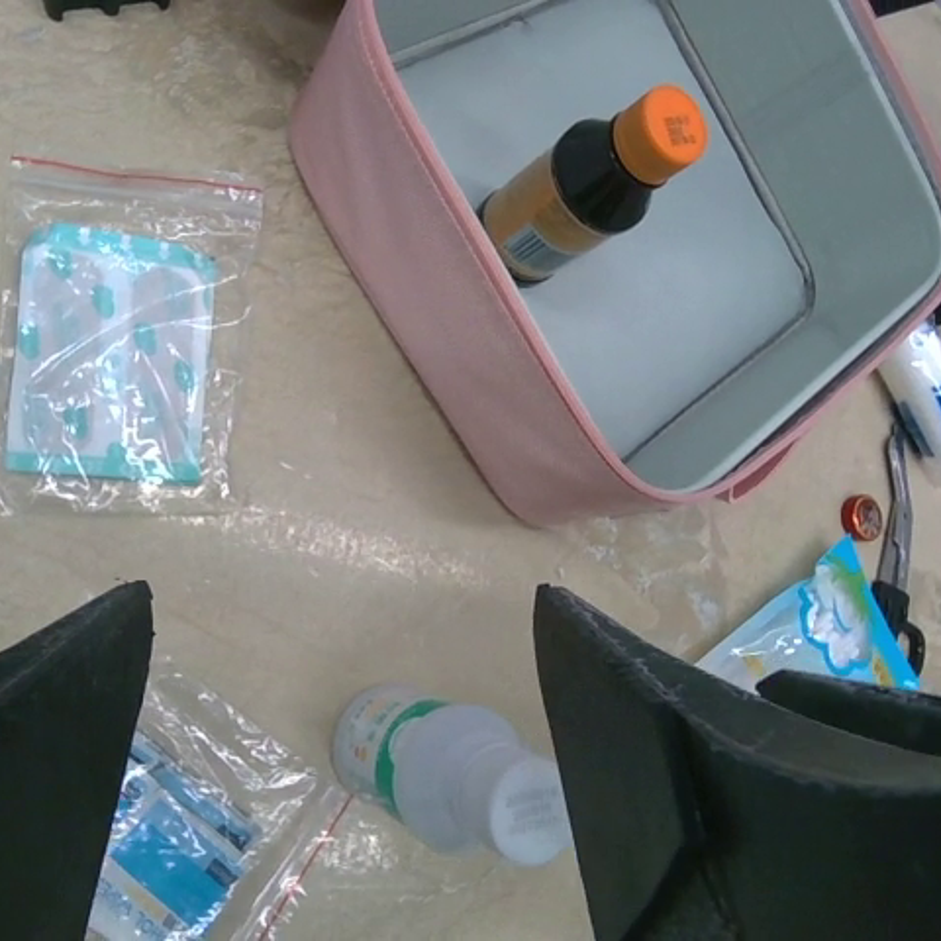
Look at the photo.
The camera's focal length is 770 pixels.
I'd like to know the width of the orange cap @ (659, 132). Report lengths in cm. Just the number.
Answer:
3.2
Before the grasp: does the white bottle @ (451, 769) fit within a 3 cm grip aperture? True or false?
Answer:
false
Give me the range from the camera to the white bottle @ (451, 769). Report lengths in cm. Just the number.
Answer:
22.1
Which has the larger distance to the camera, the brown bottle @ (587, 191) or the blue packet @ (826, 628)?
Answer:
blue packet
